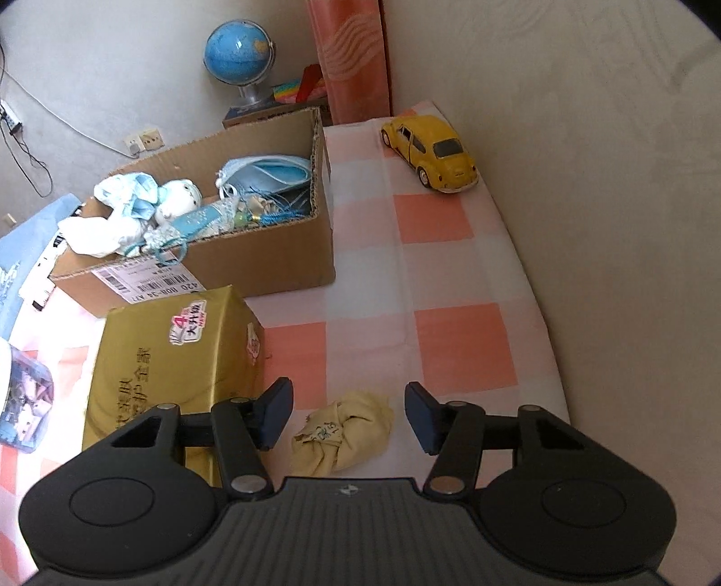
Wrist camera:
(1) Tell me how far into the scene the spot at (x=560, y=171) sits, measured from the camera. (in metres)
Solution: 0.145 m.
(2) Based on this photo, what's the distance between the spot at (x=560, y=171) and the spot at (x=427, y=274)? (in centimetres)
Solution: 10.9 cm.
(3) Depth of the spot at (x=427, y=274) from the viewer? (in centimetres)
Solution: 21.8 cm.
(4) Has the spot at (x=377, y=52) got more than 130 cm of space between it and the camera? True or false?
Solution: False.
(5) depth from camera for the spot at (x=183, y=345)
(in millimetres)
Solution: 146 mm.
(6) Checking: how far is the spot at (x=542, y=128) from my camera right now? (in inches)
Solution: 5.9 in.
